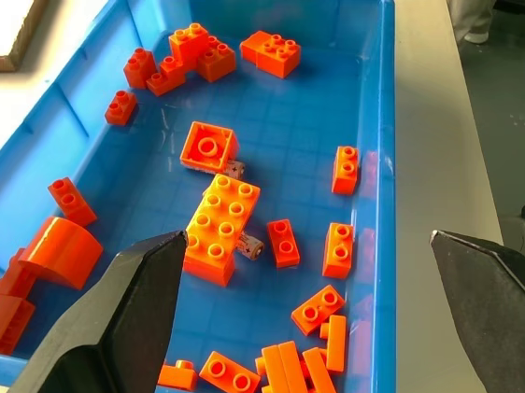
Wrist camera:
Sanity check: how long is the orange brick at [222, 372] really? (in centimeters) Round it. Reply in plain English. The longest visible dimension of the orange brick at [222, 372] is 3 cm.
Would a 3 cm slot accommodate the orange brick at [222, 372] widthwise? Yes
